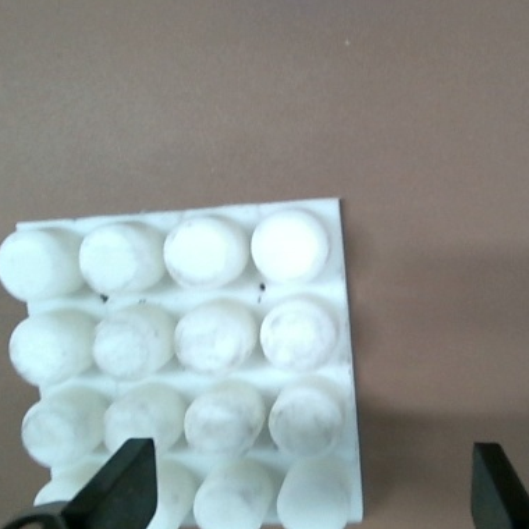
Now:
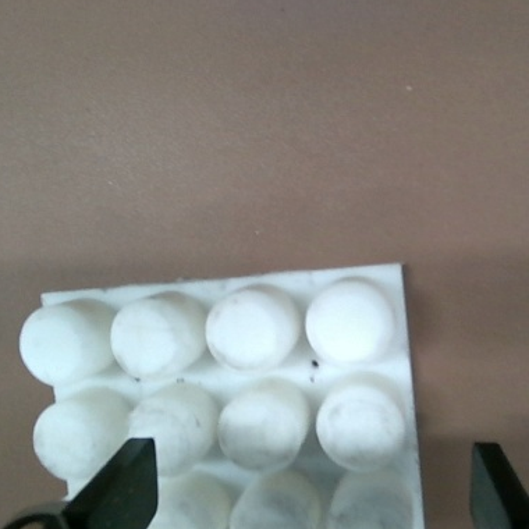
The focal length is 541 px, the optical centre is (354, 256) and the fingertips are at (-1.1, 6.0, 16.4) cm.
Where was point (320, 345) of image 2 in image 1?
[263, 264]
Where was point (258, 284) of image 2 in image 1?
[211, 214]
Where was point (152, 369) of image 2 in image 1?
[116, 284]
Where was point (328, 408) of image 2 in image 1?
[270, 319]
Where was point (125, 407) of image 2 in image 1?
[92, 322]
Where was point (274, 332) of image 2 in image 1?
[224, 252]
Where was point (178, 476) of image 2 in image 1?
[139, 381]
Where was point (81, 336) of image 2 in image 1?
[52, 256]
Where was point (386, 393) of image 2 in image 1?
[321, 307]
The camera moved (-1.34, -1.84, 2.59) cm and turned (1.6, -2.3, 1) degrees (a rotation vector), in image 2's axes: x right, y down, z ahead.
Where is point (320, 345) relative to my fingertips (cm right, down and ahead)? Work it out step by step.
Same point in image 1: (263, 264)
Lens distortion: small
With the camera's turn undone = (263, 264) rotated by (-1.6, 2.3, -1) degrees = (285, 280)
Parallax in y = 280 - 345 = -65 px
Pixels from centre = 280 - 256 = 24 px
Depth = (focal length * move down - pixels from centre * move ahead) / parallax = (541 * (-1.84) - 24 * 2.59) / (-65) = (-995.44 - 62.16) / (-65) = -1057.6 / (-65) = 16.3 cm
Right of the camera = (x - centre x) * depth / focal length = (320 - 354) * 16.3 / 541 = -1.0 cm
Down from the camera = (y - centre y) * depth / focal length = (345 - 256) * 16.3 / 541 = 2.7 cm
Offset = (right, down, depth) - fingertips = (-1.0, 2.7, 16.3) - (-1.1, 6.0, 16.4) = (0.1, -3.3, -0.1) cm
Would the fingertips close on that exact spot? no
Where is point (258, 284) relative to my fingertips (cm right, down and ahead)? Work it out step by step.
Same point in image 1: (211, 214)
Lens distortion: small
With the camera's turn undone = (211, 214) rotated by (-1.6, 2.3, -1) degrees = (234, 232)
Parallax in y = 232 - 284 = -52 px
Pixels from centre = 232 - 256 = -24 px
Depth = (focal length * move down - pixels from centre * move ahead) / parallax = (541 * (-1.84) - (-24) * 2.59) / (-52) = (-995.44 - (-62.16)) / (-52) = -933.28 / (-52) = 17.9 cm
Right of the camera = (x - centre x) * depth / focal length = (258 - 354) * 17.9 / 541 = -3.2 cm
Down from the camera = (y - centre y) * depth / focal length = (284 - 256) * 17.9 / 541 = 0.9 cm
Offset = (right, down, depth) - fingertips = (-3.2, 0.9, 17.9) - (-1.1, 6.0, 16.4) = (-2.1, -5.1, 1.5) cm
Would the fingertips close on that exact spot? no
